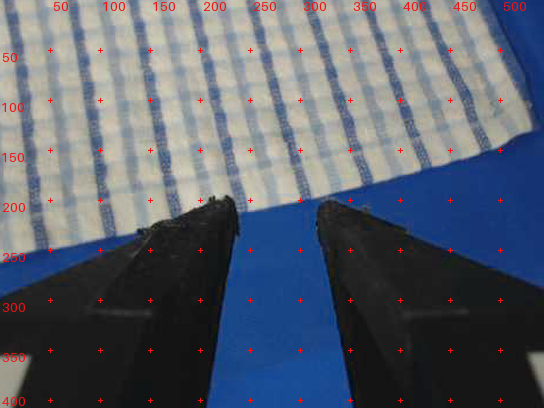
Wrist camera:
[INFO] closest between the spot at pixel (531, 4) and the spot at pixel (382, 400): the spot at pixel (382, 400)
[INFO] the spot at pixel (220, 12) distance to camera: 34.6 cm
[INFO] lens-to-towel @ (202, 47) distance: 33.8 cm
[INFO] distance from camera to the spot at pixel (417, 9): 35.5 cm
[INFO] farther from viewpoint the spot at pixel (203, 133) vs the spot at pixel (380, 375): the spot at pixel (203, 133)
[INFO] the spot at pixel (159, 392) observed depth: 8.1 cm
